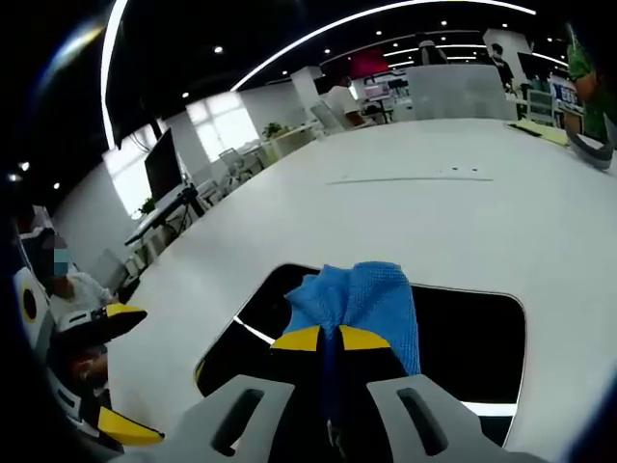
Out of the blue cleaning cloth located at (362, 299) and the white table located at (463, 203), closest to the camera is the blue cleaning cloth.
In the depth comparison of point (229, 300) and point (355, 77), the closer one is point (229, 300).
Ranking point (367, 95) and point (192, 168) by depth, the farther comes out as point (192, 168).
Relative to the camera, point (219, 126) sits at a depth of 387 cm.
